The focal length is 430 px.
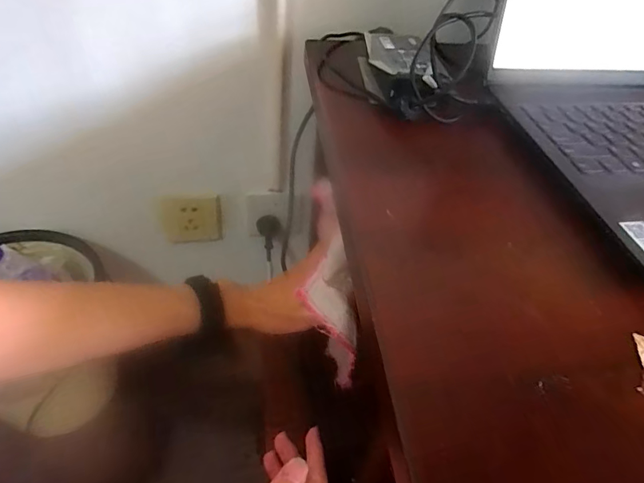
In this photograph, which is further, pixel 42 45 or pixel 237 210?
pixel 237 210

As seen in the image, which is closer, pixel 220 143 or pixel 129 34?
pixel 129 34

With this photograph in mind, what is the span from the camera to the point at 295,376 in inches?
31.45

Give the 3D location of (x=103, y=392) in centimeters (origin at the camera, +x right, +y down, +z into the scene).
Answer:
(-39.2, 27.0, 77.5)

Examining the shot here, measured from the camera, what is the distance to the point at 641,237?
0.260 m

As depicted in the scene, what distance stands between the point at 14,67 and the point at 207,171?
0.875ft

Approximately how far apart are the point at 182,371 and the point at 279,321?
475 millimetres

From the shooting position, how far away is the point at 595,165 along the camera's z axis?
317 millimetres

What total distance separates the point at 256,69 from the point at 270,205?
0.684 feet

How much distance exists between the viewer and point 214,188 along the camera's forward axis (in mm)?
650

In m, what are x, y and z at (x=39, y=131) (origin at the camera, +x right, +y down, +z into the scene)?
(-0.388, -0.152, 0.596)

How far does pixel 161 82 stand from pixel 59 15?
0.126 m

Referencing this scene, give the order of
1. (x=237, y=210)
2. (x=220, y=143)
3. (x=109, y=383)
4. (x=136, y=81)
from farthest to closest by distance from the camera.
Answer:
(x=109, y=383) > (x=237, y=210) > (x=220, y=143) > (x=136, y=81)

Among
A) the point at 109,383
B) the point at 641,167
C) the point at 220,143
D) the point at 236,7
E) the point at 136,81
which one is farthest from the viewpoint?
the point at 109,383

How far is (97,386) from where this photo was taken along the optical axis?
2.545 ft

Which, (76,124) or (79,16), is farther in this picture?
(76,124)

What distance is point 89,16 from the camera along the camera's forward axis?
1.628 ft

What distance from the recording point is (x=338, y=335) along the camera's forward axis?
381 millimetres

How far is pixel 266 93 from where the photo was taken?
0.568 metres

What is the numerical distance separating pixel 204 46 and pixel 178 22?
0.121ft

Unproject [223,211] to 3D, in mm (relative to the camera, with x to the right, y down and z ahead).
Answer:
(-154, -47, 681)

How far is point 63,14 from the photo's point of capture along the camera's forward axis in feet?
1.634

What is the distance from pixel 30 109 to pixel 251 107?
29.6 cm
